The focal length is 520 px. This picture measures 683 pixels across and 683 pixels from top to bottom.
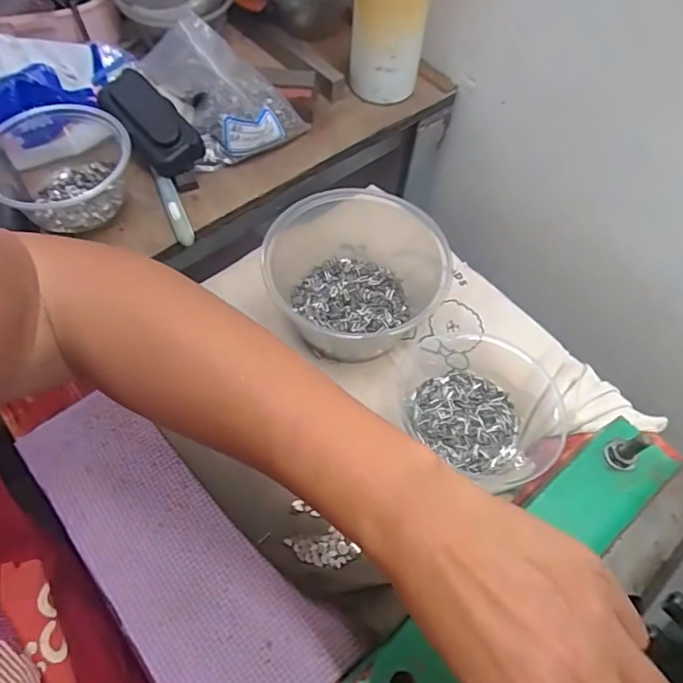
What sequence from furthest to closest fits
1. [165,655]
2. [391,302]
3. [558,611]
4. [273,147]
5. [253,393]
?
[273,147] → [391,302] → [165,655] → [253,393] → [558,611]

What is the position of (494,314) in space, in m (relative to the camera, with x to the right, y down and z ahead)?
(0.140, -0.024, 0.480)

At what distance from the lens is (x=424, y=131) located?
0.585 metres

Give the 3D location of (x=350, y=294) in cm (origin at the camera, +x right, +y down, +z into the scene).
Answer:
(0.8, -4.0, 44.8)

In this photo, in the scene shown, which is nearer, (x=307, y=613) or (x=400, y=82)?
(x=307, y=613)

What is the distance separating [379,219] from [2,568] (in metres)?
0.398

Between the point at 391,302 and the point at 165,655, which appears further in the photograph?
the point at 391,302

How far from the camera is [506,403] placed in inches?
16.45

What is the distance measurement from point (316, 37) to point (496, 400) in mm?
456

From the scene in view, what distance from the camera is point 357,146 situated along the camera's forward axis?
532mm

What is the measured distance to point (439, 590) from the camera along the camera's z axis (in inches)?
7.88

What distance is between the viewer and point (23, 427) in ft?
1.300

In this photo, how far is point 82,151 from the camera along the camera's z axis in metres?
0.472

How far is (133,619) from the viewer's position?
33.8cm

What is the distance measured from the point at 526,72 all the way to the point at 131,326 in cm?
48.0

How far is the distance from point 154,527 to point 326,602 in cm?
12.9

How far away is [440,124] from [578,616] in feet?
1.781

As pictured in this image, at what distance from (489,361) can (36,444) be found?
36.4 centimetres

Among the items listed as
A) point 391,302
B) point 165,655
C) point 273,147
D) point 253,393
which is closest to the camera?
point 253,393

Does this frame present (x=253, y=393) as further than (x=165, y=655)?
No

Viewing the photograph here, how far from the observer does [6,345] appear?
232 mm

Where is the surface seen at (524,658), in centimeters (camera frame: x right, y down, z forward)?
(6.3, 10.9, 18.0)

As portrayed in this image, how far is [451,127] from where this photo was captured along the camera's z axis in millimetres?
605
